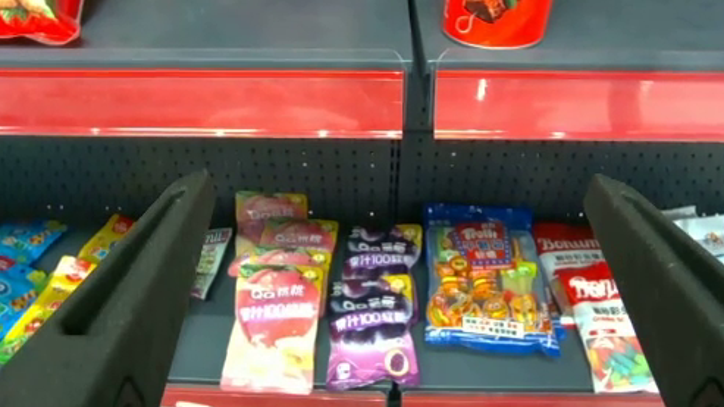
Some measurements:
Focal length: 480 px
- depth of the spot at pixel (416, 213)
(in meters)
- 0.753 meters
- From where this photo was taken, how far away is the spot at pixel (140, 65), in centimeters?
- 28.6 centimeters
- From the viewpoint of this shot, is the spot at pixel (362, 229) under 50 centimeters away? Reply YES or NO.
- NO
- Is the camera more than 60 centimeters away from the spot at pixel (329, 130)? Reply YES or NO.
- NO
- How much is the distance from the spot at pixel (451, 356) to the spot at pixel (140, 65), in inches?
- 18.4 inches
